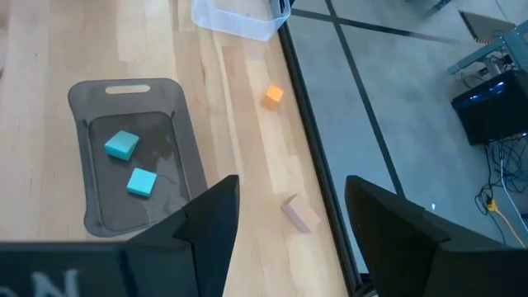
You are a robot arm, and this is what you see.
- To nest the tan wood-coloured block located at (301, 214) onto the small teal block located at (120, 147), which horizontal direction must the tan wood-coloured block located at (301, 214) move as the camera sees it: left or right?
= left
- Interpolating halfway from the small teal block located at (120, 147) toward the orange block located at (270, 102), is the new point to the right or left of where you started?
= right
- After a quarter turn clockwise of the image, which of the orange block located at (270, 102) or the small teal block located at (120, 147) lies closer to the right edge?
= the orange block
